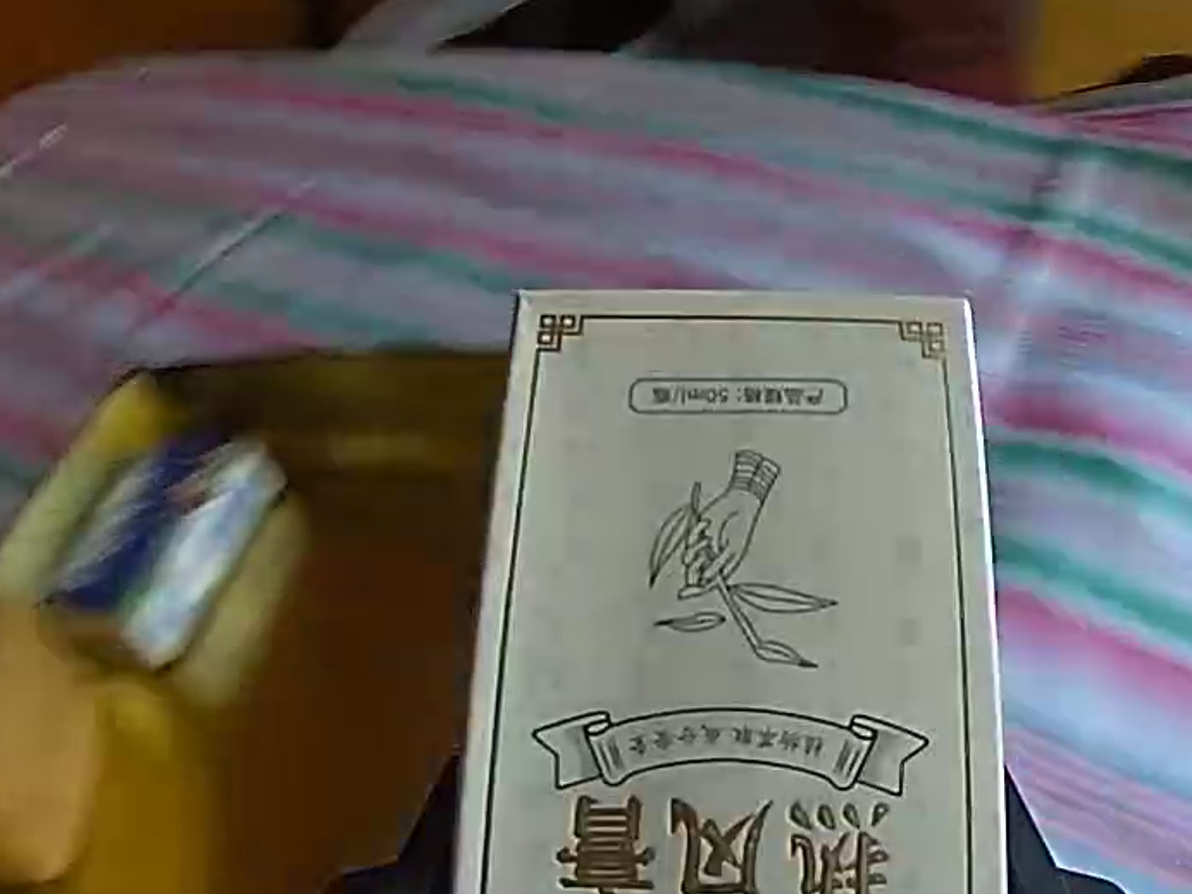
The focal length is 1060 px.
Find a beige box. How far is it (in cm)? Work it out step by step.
Location: (729, 760)
Edges: (463, 754), (1002, 764)
Span in the image = √((1002 − 463)² + (764 − 754)²) = 539 px
Physical span ≈ 5.1 cm
Depth = focal length × physical span ÷ span in the image = 1060 × 5.1 ÷ 539 = 10.0 cm
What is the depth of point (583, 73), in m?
0.543
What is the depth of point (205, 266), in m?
0.469
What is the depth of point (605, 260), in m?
0.427
